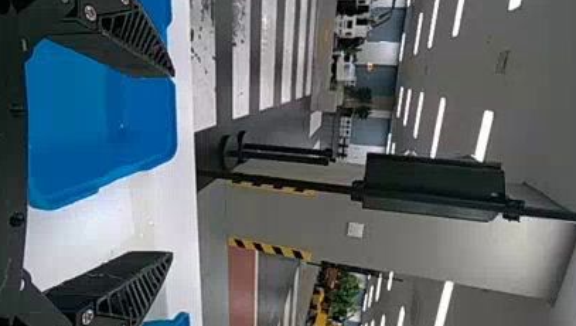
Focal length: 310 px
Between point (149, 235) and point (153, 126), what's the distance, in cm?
Somewhere around 21.9 centimetres.
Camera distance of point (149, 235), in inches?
22.1 inches from the camera.
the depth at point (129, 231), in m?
Around 0.511 metres.
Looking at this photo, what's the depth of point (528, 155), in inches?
Somewhere near 114.2 inches.
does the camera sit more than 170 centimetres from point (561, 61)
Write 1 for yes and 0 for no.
1
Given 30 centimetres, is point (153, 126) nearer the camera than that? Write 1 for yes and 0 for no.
0
